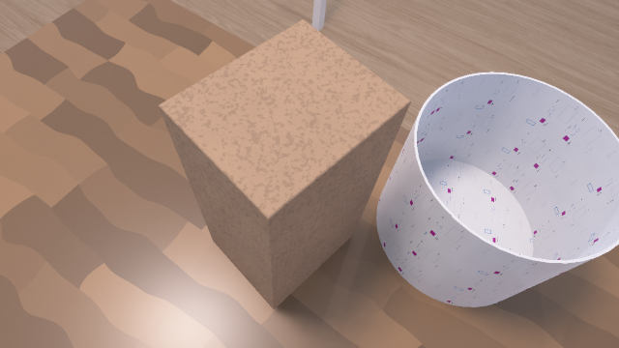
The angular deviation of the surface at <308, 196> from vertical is 0°.
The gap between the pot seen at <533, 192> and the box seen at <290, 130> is 0.029 meters.
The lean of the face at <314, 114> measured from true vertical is 90°.
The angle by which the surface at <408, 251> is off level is 90°.
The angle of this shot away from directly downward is 30°.
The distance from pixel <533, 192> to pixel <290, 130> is 0.360 meters.
